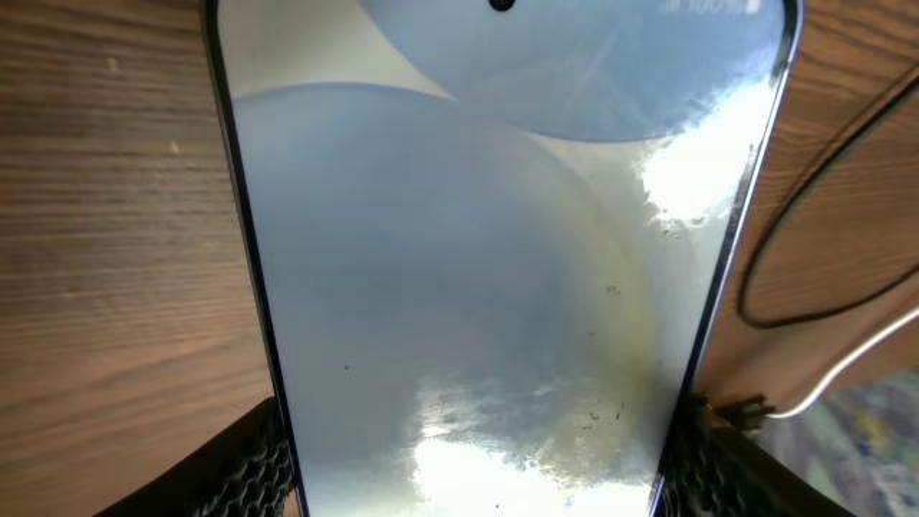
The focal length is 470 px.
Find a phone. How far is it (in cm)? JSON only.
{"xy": [496, 151], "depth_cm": 6.7}
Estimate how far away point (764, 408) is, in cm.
49.8
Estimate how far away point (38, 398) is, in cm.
16.4
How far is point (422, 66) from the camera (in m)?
0.062
